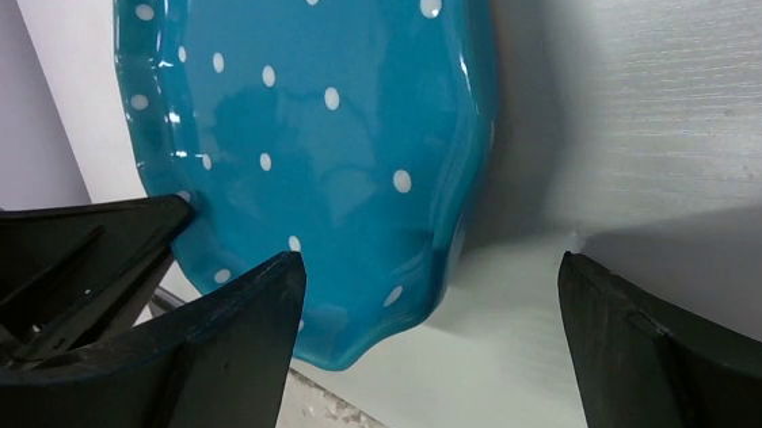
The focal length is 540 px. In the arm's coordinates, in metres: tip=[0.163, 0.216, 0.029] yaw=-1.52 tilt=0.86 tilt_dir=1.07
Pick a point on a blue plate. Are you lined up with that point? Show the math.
Blue plate: pixel (305, 46)
Where the gripper would land if lowered vertically: (429, 264)
Offset right in the picture ≈ -0.065 m
Offset up in the picture ≈ 0.050 m
Picture right, in the arm's axes = (cos(yaw), sin(yaw)) = (cos(-1.52), sin(-1.52)) = (0.051, -0.999)
Picture up, in the arm's axes = (-sin(yaw), cos(yaw)) = (0.999, 0.051)
Move = offset right * picture right + offset up * picture up = -0.065 * (0.051, -0.999) + 0.050 * (0.999, 0.051) = (0.047, 0.067) m
Goal = tip + move = (0.163, 0.216) + (0.047, 0.067) = (0.210, 0.283) m
Length of the move = sqrt(0.047^2 + 0.067^2) = 0.082 m
Lined up (within 0.02 m)? 0.082 >= 0.02, so no
